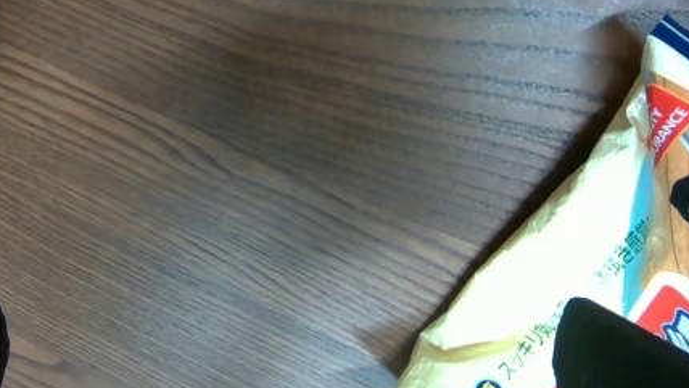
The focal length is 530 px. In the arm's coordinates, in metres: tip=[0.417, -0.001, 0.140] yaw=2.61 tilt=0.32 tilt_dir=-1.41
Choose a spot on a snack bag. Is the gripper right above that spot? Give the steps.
Snack bag: at (652, 237)
Spot straight below the gripper: (337, 151)
Offset right in the image ≈ 0.115 m
Offset up in the image ≈ -0.017 m
Image right, in the arm's axes = (cos(yaw), sin(yaw)) = (cos(2.61), sin(2.61)) = (-0.862, 0.507)
Image up, in the arm's axes = (-sin(yaw), cos(yaw)) = (-0.507, -0.862)
Move = offset right × image right + offset up × image up = 0.115 × (-0.862, 0.507) + (-0.017) × (-0.507, -0.862) = (-0.091, 0.073) m
Target = tip + move = (0.417, -0.001) + (-0.091, 0.073) = (0.326, 0.072) m
Length of the move = √((-0.091)² + 0.073²) = 0.117 m
Lined up (within 0.02 m)? 0.117 ≥ 0.02, so no
